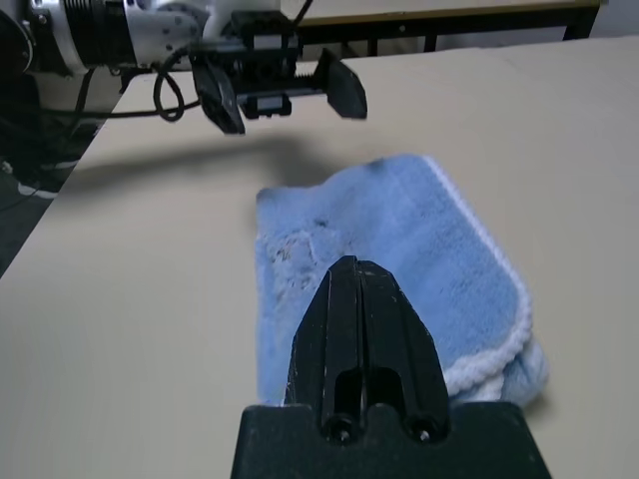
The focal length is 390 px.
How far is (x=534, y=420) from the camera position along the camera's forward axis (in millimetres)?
171

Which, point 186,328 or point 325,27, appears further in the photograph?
point 325,27

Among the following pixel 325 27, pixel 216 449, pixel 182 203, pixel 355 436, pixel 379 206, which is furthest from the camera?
pixel 325 27

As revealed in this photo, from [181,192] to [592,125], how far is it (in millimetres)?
439

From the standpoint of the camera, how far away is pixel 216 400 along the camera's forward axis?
188 mm

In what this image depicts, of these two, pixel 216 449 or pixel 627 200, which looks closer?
pixel 216 449

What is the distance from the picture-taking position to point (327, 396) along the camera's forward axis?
0.072 meters

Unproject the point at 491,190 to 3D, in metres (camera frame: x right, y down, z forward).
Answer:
(0.147, -0.041, 0.322)

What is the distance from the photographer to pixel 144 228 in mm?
307

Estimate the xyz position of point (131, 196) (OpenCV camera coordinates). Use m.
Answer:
(-0.162, -0.039, 0.348)

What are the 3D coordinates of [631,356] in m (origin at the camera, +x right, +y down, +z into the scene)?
(0.158, 0.058, 0.193)

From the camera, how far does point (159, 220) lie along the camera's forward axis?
1.037 ft

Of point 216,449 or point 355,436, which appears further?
point 216,449

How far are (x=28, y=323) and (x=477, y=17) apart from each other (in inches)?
49.81

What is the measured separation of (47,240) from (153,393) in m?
0.181

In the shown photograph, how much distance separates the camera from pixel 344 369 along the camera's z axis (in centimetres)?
7.8

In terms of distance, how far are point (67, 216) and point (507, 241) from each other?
1.131 feet

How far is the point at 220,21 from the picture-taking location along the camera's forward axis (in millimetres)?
289

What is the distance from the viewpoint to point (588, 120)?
1.431ft

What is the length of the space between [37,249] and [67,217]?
44mm

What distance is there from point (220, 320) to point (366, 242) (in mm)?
96

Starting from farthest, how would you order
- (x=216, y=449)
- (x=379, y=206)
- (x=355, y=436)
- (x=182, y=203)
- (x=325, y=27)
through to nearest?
1. (x=325, y=27)
2. (x=182, y=203)
3. (x=379, y=206)
4. (x=216, y=449)
5. (x=355, y=436)

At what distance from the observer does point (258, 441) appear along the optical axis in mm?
61
